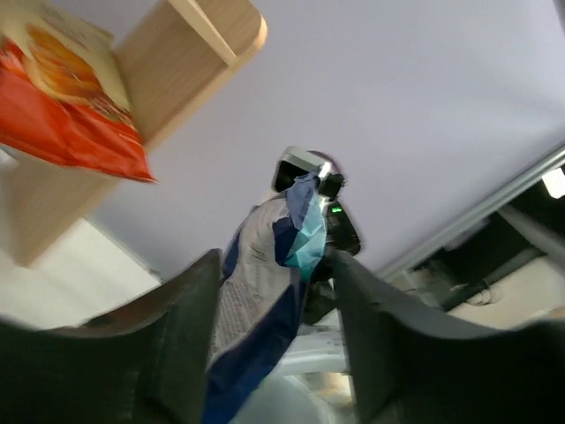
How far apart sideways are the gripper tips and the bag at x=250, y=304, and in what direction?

Left by 0.016 meters.

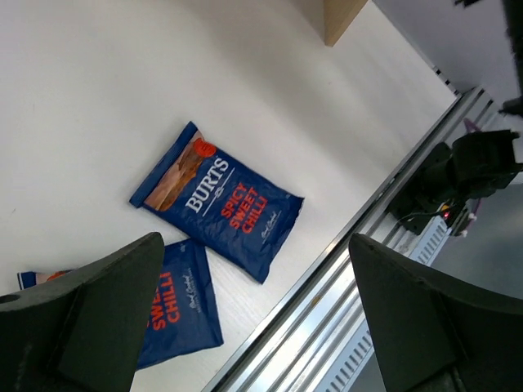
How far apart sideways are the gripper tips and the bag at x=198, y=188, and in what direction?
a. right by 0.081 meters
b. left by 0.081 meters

b

